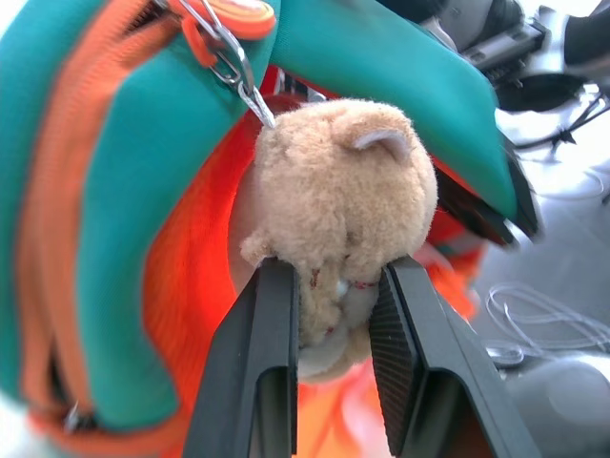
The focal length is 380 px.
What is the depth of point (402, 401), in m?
0.068
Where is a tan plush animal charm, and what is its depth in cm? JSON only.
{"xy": [344, 206], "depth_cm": 7.9}
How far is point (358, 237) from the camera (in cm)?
8.0
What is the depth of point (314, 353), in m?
0.087
